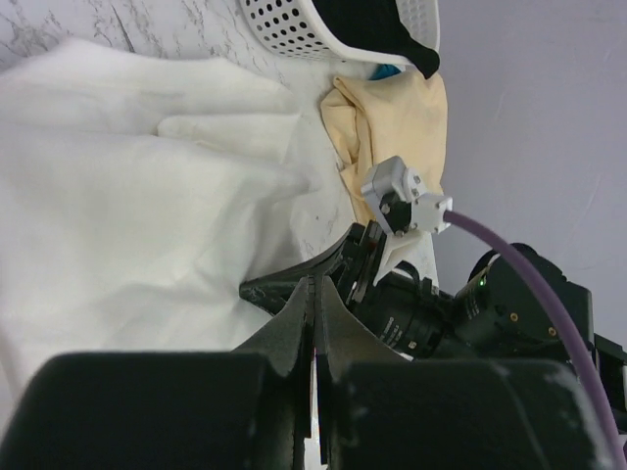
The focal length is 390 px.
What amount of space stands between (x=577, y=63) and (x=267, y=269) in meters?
0.590

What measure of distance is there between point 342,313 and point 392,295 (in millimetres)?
182

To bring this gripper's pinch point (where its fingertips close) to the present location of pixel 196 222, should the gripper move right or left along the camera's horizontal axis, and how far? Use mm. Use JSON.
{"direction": "left", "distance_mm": 88}

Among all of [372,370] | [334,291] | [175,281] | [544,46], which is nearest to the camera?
[372,370]

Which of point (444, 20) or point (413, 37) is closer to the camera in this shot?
point (413, 37)

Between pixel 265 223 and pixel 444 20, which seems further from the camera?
pixel 444 20

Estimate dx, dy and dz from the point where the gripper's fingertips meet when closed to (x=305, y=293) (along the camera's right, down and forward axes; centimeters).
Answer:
(-0.3, -0.1, -3.0)

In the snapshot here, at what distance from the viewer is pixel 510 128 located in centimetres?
67.6

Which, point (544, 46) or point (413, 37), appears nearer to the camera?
point (413, 37)

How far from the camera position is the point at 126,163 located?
24.1cm

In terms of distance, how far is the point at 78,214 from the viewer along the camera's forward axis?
0.749 ft

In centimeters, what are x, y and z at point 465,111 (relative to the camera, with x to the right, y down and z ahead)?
(27.1, -23.2, 70.6)

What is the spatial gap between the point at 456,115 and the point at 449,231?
0.233m

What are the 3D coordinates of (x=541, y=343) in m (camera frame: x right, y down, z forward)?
(0.126, 0.061, 0.216)

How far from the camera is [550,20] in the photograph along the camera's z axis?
59.3cm

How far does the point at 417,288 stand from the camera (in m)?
0.284

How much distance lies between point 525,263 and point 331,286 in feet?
0.406

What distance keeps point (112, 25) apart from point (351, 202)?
32.5 centimetres

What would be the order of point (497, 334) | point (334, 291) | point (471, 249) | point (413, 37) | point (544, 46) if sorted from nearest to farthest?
point (334, 291)
point (497, 334)
point (413, 37)
point (544, 46)
point (471, 249)

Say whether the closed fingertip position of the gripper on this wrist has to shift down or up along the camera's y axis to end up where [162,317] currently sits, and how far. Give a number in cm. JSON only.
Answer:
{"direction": "down", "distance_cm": 3.8}

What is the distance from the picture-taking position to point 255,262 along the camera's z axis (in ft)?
1.145

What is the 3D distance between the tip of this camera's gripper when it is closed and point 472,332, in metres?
0.144

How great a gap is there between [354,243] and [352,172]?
0.231 meters

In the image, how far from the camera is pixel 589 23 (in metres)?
0.570

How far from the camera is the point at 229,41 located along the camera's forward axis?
1.143 ft

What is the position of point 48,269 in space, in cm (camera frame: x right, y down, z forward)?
(-15.4, 1.9, 21.7)

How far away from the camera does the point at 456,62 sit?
68.8 centimetres
